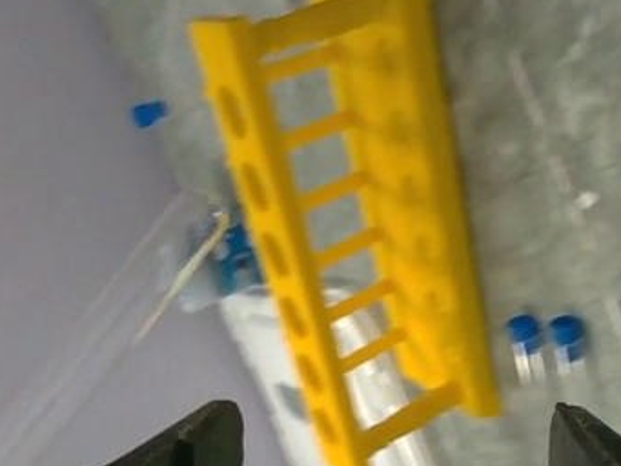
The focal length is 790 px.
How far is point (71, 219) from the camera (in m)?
0.715
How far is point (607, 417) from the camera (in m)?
0.360
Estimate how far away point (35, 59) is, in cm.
70.9
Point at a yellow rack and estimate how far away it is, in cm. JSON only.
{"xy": [361, 33], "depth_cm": 35.2}
